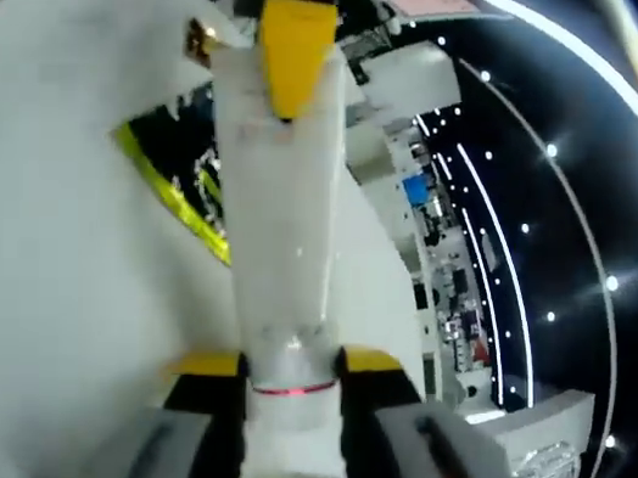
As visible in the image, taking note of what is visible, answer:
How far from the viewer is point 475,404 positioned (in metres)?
3.523

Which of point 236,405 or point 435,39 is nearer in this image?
point 236,405

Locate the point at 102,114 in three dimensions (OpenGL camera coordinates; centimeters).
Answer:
(-10.2, 6.1, -7.8)

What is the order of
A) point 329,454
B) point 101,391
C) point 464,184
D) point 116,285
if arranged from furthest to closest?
point 464,184
point 329,454
point 116,285
point 101,391

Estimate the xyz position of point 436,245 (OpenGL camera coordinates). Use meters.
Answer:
(2.573, -0.135, -5.159)

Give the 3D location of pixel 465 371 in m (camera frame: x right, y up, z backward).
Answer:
(3.069, -2.674, -4.066)

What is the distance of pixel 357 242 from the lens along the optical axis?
15.18 inches

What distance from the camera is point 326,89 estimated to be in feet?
0.246

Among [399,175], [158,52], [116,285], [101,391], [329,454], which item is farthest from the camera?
[399,175]

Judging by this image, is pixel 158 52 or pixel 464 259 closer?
pixel 158 52

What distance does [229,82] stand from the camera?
70 mm

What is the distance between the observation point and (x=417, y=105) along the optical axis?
3.909 meters

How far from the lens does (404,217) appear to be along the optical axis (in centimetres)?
254.7

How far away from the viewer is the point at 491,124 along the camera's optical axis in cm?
332.4

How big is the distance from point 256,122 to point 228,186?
0.076 ft

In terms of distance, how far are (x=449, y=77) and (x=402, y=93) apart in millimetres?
1011

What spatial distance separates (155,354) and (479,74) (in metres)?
4.590

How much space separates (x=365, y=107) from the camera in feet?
13.005

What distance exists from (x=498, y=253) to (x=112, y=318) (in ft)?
19.108

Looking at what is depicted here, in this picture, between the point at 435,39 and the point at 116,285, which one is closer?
the point at 116,285

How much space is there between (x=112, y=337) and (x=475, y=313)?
522.3cm

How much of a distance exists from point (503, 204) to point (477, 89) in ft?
7.001

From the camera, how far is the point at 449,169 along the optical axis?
4.861 m
